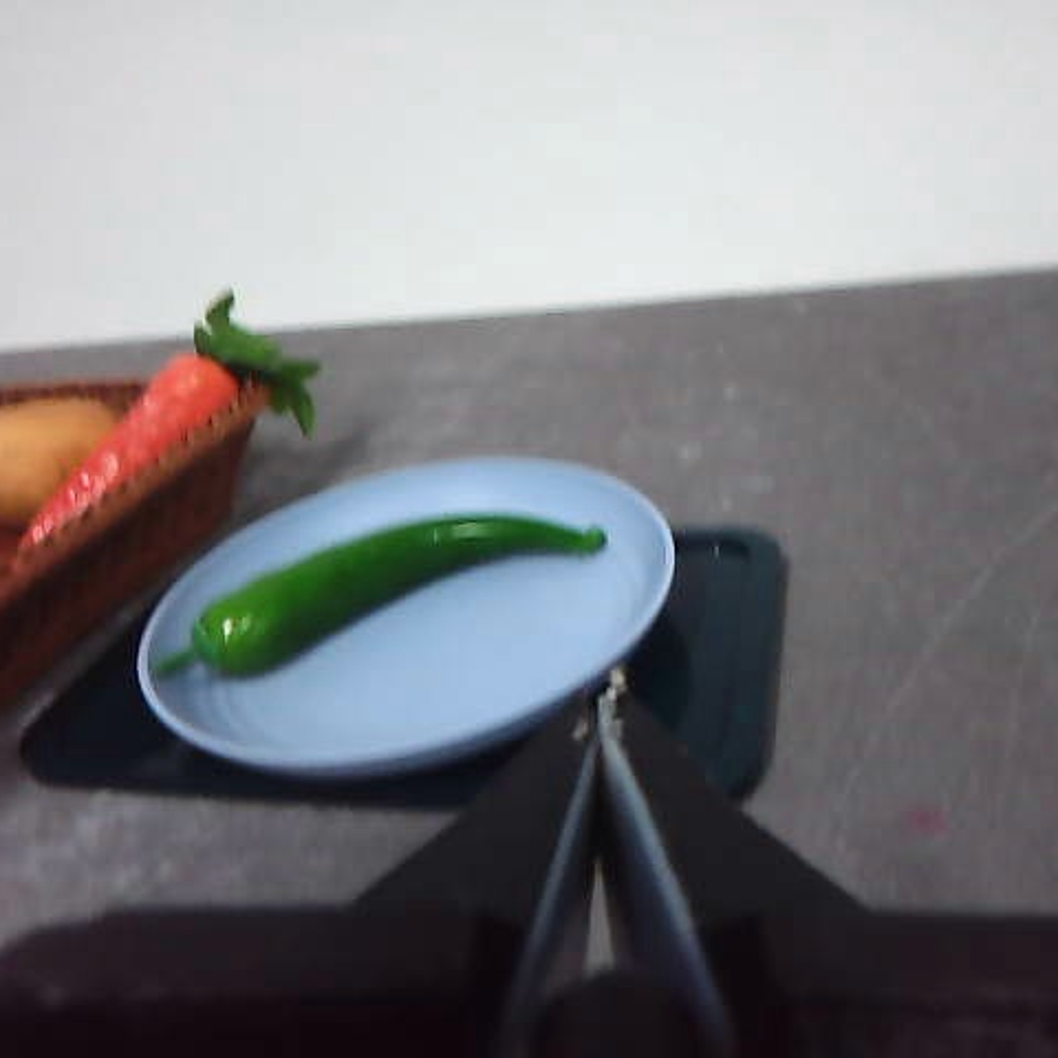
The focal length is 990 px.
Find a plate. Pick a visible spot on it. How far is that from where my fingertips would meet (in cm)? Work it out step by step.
Where the fingertips would meet: at (607, 764), depth ≈ 12.3 cm
Plate: at (457, 666), depth ≈ 36.4 cm
Forward = object depth - fingertip depth = 36.4 - 12.3 = 24.1 cm
Right of the fingertips ≈ -5.3 cm
Down from the fingertips ≈ 2.2 cm
Distance = √(forward² + right² + down²) = √(24.1² + (-5.3)² + 2.2²) = 24.8 cm
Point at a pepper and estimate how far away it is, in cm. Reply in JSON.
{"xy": [265, 622], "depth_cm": 36.5}
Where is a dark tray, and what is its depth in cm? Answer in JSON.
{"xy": [702, 671], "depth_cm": 34.8}
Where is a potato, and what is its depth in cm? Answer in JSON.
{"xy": [12, 452], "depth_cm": 46.2}
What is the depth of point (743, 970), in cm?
6.2
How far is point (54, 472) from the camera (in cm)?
46.4
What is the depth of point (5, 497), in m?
0.46
